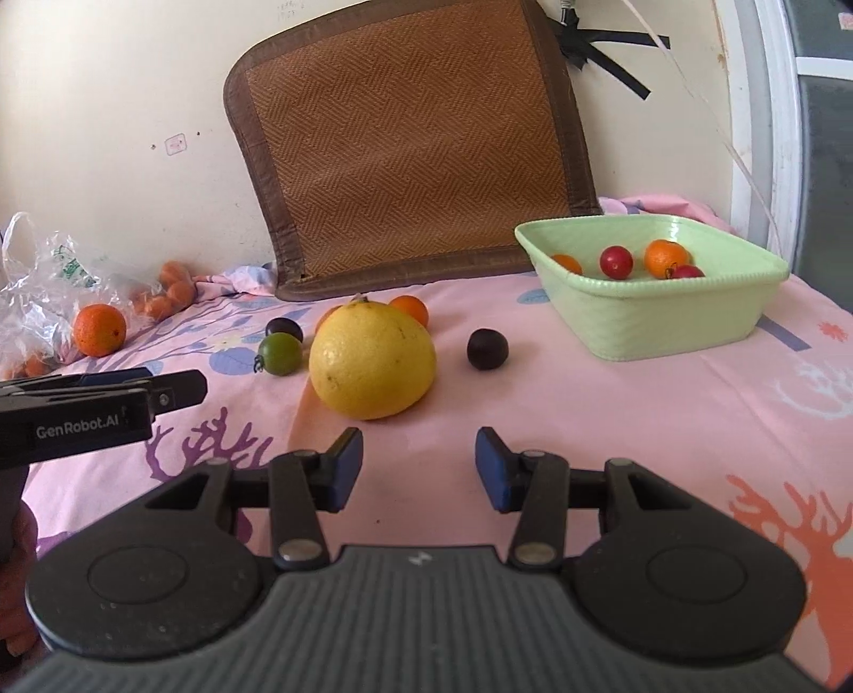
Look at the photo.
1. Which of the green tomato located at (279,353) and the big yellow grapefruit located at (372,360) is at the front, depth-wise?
Going with the big yellow grapefruit.
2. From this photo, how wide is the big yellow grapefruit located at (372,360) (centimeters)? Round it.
Something like 6 centimeters.
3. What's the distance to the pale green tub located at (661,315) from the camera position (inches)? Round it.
About 7 inches.
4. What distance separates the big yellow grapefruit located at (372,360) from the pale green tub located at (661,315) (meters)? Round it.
That's roughly 0.15 meters.
